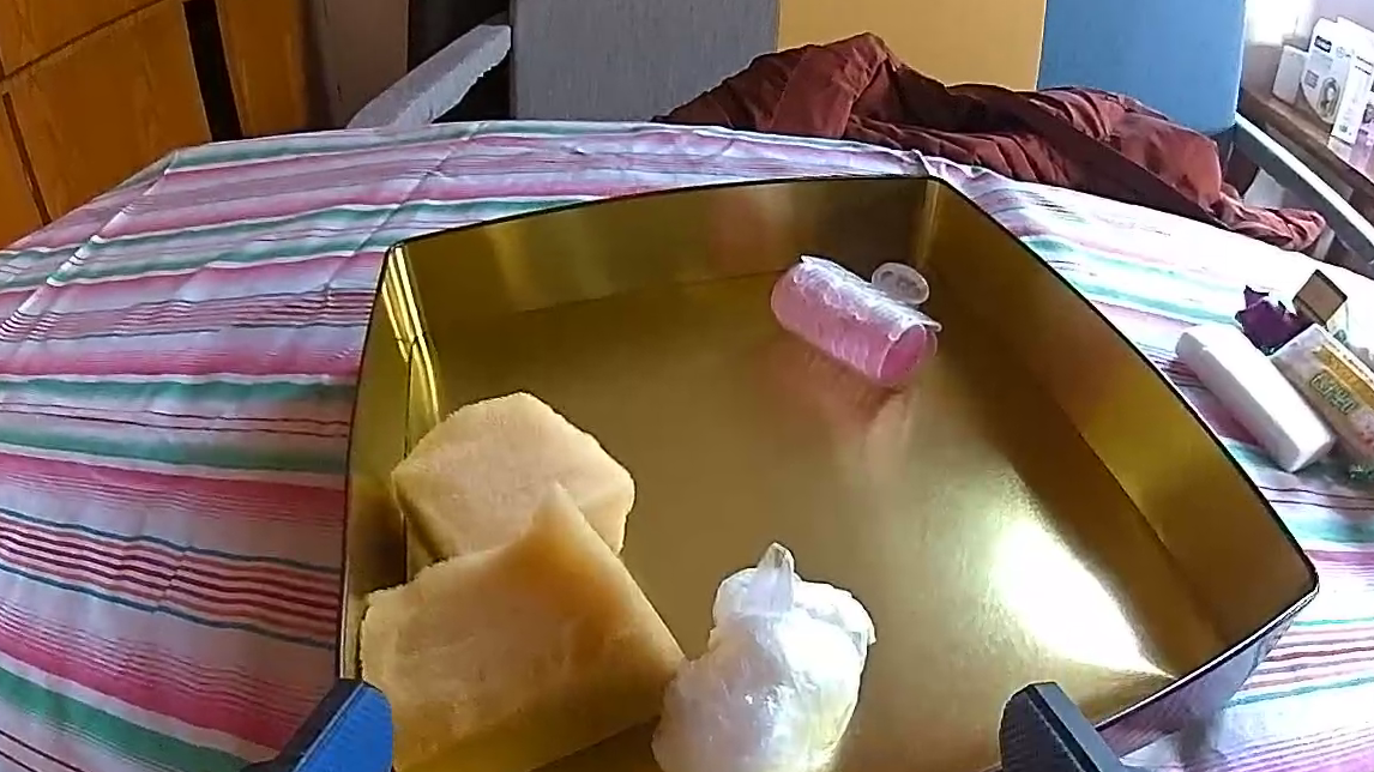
- more distant: the bag at x=770, y=695 or the roller at x=854, y=338: The roller.
- the tin at x=1156, y=397 vs the table at x=98, y=374 farther: The table.
- the roller at x=854, y=338 maximum length: 0.07 m.
